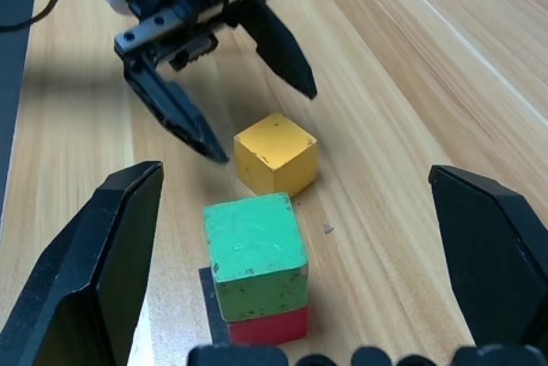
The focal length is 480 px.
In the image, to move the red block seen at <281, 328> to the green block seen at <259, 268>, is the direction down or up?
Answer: up
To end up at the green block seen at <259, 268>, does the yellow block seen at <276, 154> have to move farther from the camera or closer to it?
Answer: closer
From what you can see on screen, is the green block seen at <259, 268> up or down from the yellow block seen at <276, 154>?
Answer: down
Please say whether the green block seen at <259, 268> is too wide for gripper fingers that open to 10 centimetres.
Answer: No.
